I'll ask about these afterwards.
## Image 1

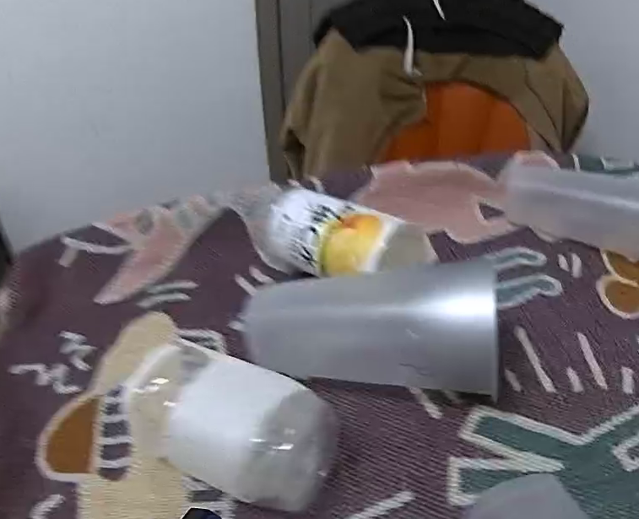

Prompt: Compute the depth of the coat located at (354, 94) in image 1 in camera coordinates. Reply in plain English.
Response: 39.3 inches.

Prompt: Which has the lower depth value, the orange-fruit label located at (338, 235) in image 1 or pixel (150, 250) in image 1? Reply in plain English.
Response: Closer: the orange-fruit label located at (338, 235) in image 1

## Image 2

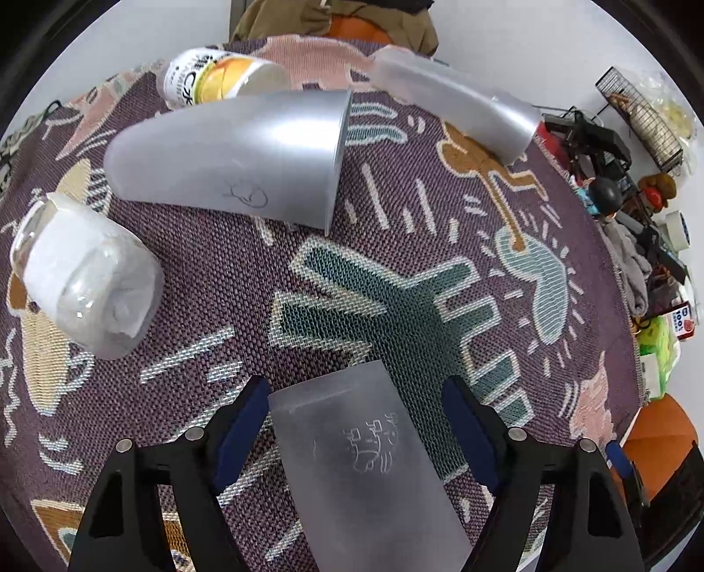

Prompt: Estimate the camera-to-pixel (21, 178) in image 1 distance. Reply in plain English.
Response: About 62.9 inches.

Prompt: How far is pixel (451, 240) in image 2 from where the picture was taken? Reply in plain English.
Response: Pixel (451, 240) in image 2 sits about 7.6 inches away.

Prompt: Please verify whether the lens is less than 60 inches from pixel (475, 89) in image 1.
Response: yes

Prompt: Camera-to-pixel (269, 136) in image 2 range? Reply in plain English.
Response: Pixel (269, 136) in image 2 sits about 3.8 inches away.

